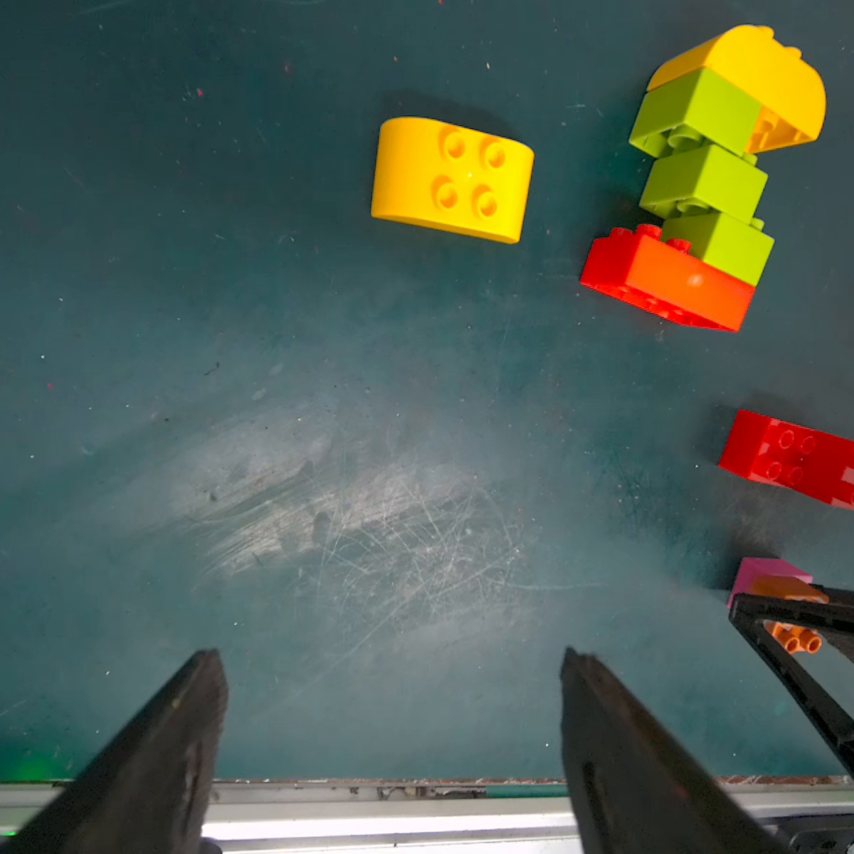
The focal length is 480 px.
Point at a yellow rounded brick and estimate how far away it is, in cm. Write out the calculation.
Position in the image: (454, 176)
Edges: (376, 163), (527, 192)
Span in the image = √((527 - 376)² + (192 - 163)²) = 154 px
Physical span ≈ 5.9 cm
Depth = focal length × physical span / span in the image = 480 × 5.9 / 154 = 18.4 cm
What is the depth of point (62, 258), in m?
0.170
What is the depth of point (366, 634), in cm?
23.7
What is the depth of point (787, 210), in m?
0.239
